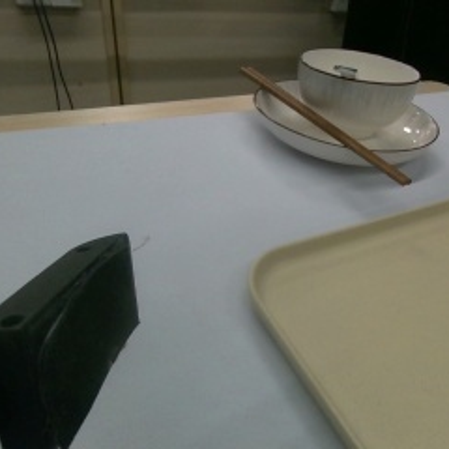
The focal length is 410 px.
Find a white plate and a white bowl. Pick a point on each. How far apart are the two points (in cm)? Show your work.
White plate: at (309, 141), depth ≈ 33.1 cm
White bowl: at (360, 85), depth ≈ 33.6 cm
Offset across the image ≈ 6.4 cm
Depth offset = 33.6 − 33.1 = 0.5 cm
Straight-line distance = √(offset across the image² + depth offset²) = √(6.4² + 0.5²) = 6.4 cm
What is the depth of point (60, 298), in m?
0.067
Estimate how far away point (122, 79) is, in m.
1.572
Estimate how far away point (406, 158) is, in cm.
34.8
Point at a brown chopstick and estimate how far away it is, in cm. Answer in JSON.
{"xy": [330, 126], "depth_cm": 33.6}
